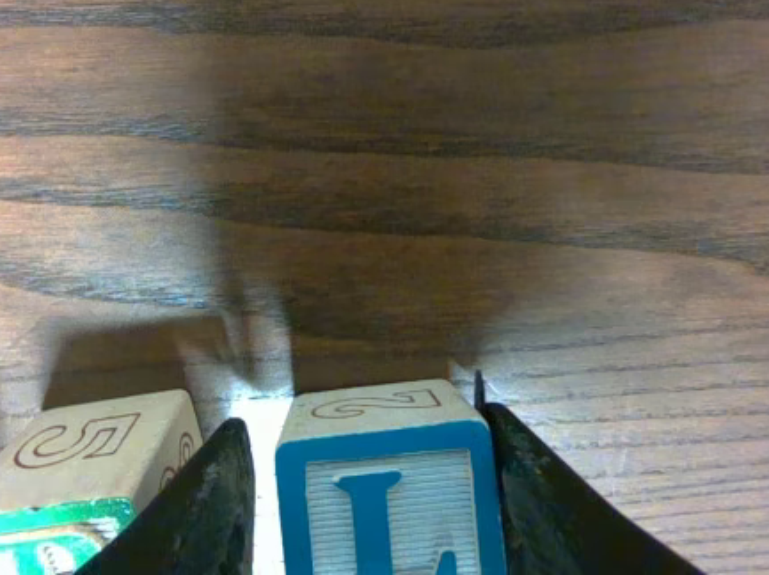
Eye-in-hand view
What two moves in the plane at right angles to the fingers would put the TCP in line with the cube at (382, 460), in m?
0.005 m to the right, then 0.010 m up
